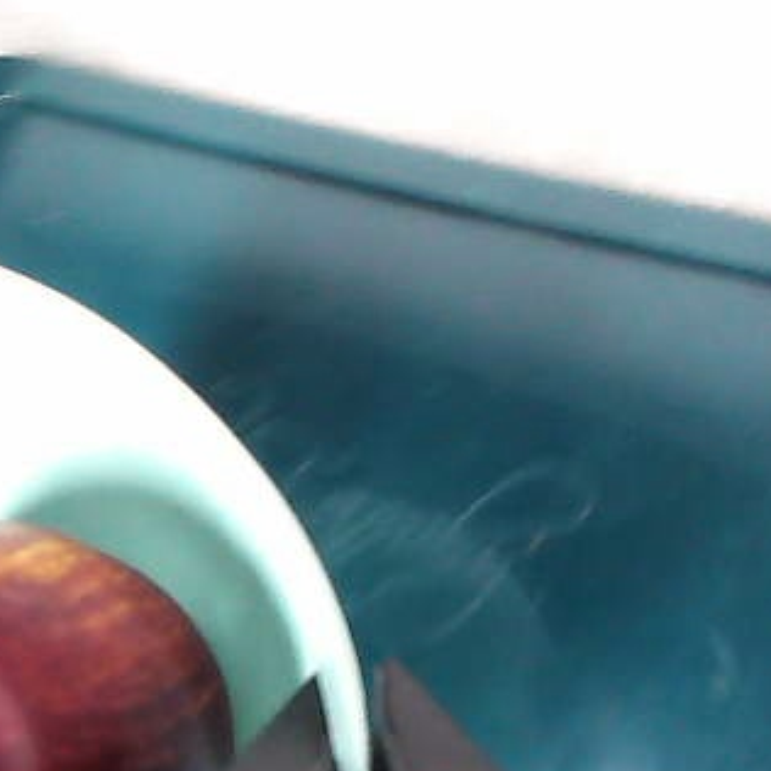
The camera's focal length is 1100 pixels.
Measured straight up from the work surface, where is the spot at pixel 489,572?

around 0 mm

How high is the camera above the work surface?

around 218 mm

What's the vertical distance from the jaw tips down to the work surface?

around 95 mm

